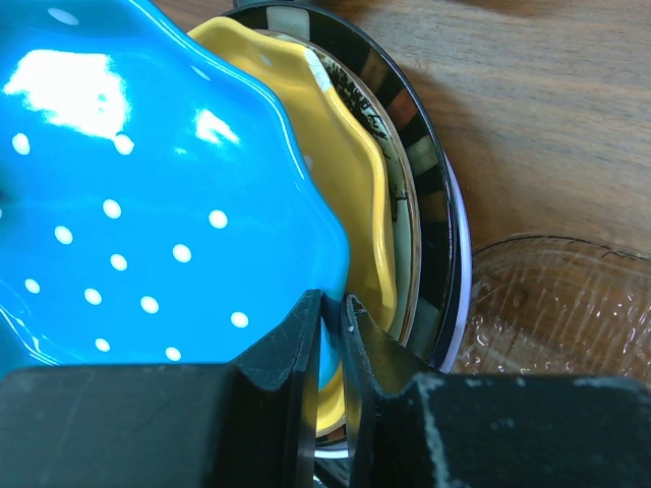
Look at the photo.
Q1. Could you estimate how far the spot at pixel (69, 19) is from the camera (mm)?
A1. Somewhere near 137 millimeters.

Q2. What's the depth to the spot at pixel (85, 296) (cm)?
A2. The spot at pixel (85, 296) sits about 18 centimeters away.

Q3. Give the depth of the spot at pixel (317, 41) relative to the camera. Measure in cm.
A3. 17 centimeters from the camera.

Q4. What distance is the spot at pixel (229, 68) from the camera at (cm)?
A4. I'd say 13 centimeters.

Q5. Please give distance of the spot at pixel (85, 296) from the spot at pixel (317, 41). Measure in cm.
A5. I get 15 centimeters.

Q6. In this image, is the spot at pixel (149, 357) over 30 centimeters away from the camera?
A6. Nope

